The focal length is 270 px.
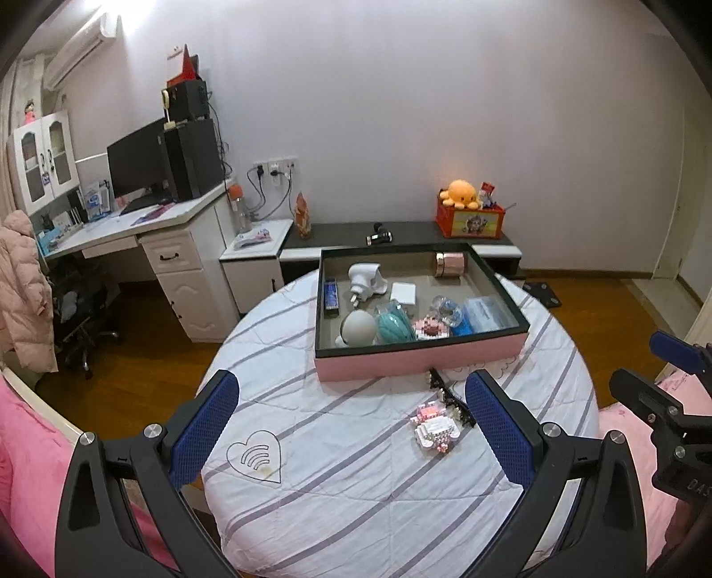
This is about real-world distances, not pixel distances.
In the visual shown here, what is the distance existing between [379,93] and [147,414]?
1922 millimetres

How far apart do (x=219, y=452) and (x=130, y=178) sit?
64.81 inches

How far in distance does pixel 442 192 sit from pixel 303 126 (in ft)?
2.519

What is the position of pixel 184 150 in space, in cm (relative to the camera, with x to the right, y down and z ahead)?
(-72.4, -62.4, 92.5)

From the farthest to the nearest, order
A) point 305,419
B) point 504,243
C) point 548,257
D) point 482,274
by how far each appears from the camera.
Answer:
point 548,257 → point 504,243 → point 482,274 → point 305,419

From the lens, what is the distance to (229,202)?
1.275 meters

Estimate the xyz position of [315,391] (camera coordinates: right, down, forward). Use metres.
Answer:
(-0.042, 0.120, 0.317)

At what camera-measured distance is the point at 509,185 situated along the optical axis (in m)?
1.300

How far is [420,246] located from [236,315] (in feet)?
3.837

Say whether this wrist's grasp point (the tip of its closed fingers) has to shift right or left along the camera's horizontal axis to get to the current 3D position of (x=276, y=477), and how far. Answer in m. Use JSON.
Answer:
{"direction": "left", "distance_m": 0.074}

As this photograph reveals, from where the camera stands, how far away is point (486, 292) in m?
0.421

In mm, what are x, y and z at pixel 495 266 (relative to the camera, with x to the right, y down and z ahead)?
(715, -128, 1206)

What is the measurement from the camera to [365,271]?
42.3cm

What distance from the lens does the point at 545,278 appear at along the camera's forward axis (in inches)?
63.87

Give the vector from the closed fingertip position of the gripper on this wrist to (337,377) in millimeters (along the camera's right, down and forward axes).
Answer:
(-14, 69, 195)

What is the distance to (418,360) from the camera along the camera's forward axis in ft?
1.035

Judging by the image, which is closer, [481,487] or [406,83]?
[481,487]

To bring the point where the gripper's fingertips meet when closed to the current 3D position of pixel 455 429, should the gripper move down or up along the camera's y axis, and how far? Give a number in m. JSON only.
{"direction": "down", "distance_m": 0.109}

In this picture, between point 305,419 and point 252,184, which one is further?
point 252,184

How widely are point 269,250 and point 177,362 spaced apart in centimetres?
79.7

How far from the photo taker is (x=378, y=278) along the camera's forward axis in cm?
44.7

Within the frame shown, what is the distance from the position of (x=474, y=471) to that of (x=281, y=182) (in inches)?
56.95

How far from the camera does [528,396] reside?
275 millimetres

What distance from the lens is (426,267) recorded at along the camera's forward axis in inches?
19.88

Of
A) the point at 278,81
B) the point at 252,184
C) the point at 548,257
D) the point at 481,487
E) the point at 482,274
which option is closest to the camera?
the point at 481,487

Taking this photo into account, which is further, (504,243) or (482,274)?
(504,243)

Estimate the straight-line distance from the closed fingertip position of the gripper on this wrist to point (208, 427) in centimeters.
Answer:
7.3
